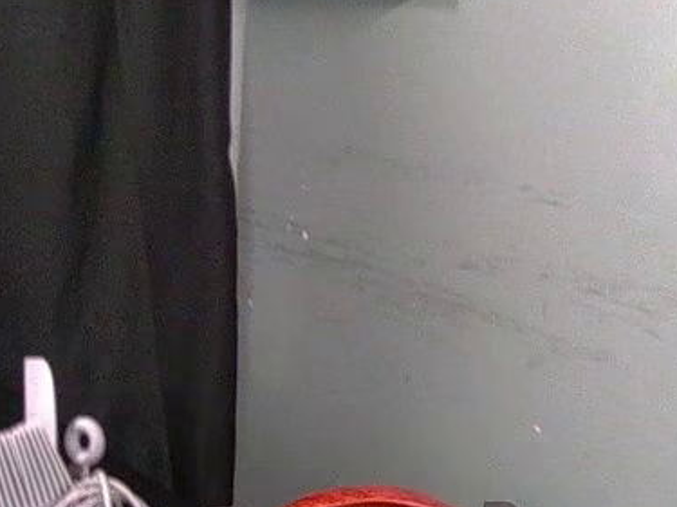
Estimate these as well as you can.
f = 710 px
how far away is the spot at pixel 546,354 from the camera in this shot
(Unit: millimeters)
That's 720 millimeters.
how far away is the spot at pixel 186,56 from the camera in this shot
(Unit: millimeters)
That's 853 millimeters.
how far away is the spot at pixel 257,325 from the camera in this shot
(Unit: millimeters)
That's 957 millimeters.
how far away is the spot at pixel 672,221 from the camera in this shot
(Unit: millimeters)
That's 631 millimeters.
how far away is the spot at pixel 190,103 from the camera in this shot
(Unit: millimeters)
That's 869 millimeters.
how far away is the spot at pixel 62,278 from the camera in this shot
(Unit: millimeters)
That's 860 millimeters.
